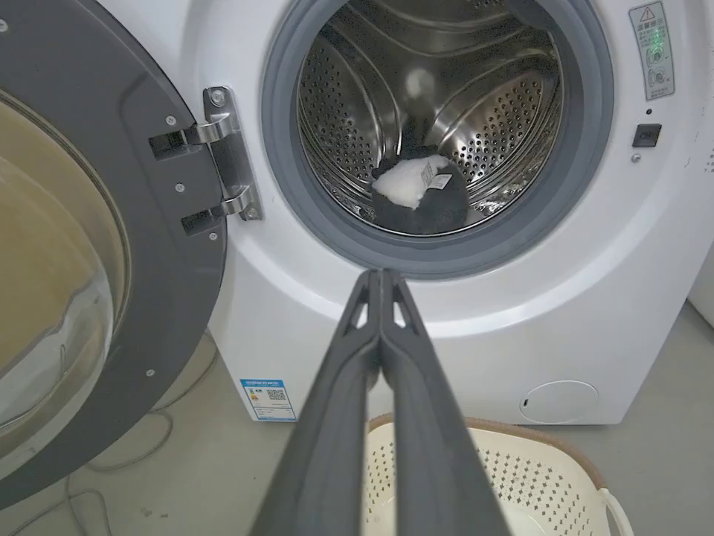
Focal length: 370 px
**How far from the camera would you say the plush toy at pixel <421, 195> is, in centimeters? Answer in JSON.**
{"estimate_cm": 48.9}

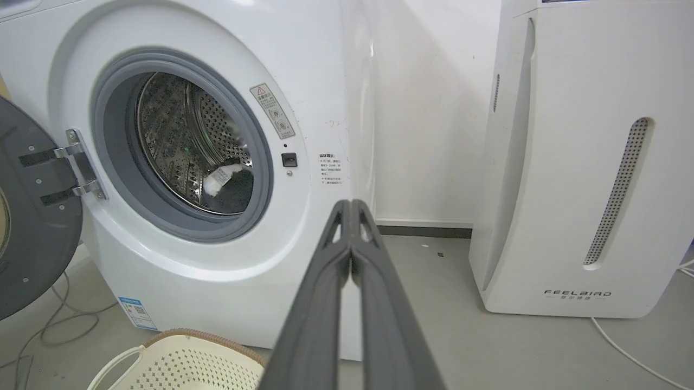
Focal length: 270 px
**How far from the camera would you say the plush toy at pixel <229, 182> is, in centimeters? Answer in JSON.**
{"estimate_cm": 57.8}

